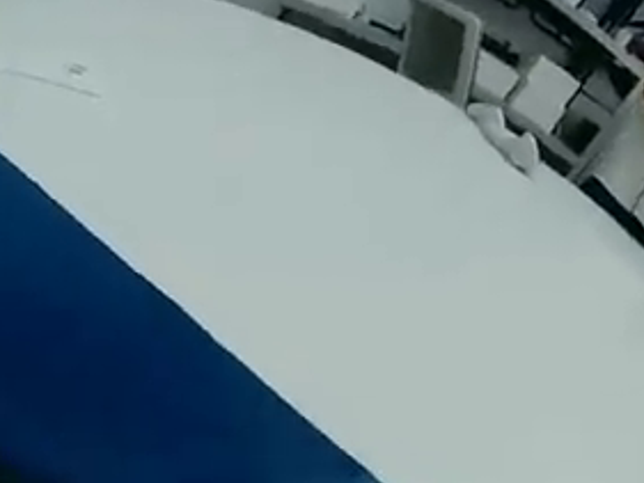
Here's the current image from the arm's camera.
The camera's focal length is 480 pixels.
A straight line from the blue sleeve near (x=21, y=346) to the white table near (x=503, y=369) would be 250 mm long.
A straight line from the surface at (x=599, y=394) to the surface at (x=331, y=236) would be 231 mm long.
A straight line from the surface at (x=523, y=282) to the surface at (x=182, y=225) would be 281 mm long.
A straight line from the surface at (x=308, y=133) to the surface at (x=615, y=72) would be 2625 mm long.
